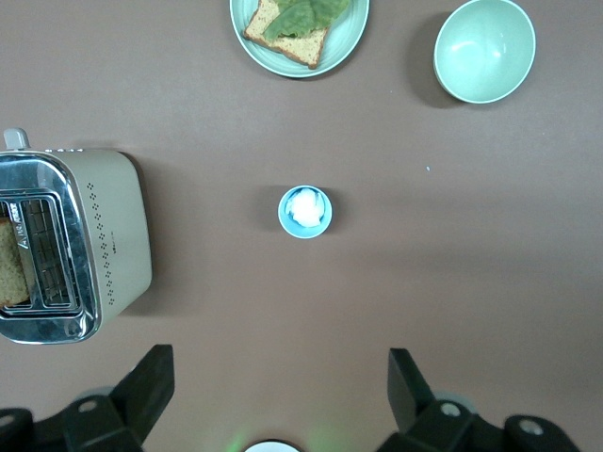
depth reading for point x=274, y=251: 62.5 cm.
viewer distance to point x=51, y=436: 10.1 cm.
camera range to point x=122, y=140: 59.0 cm.
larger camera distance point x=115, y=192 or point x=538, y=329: Point x=538, y=329.
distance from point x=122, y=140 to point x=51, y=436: 57.4 cm.
